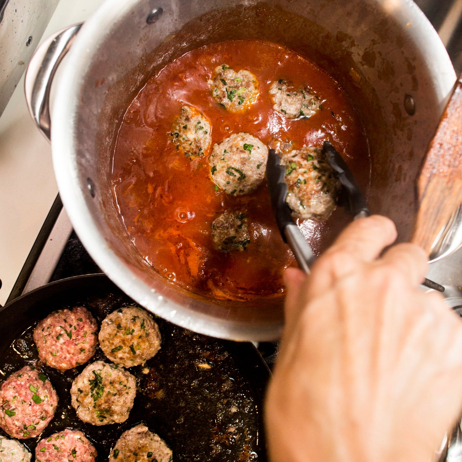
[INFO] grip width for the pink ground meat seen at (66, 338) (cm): 4.9
